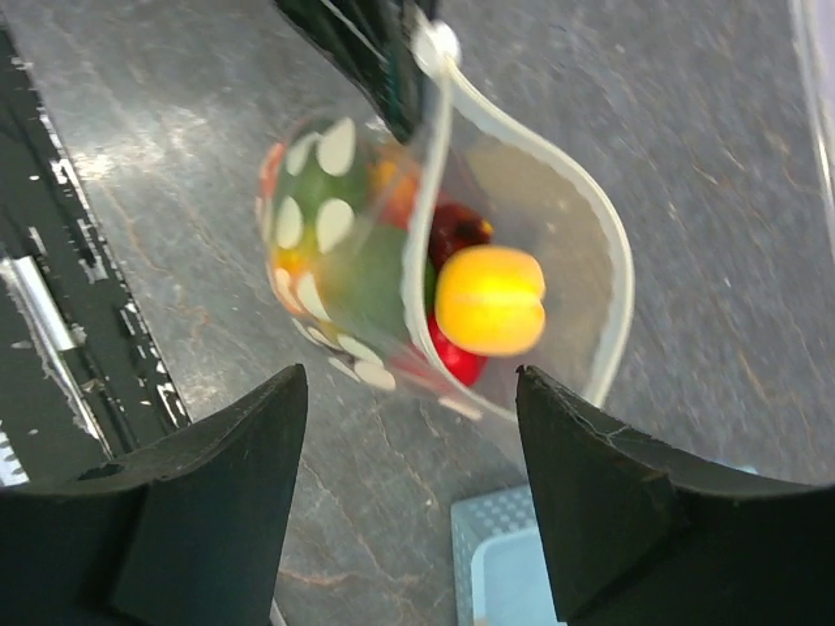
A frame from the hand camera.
Measure how far the glossy yellow fruit at pixel [491, 286] is from the gripper's fingertips. Roughly is fine. That's about 12 centimeters.
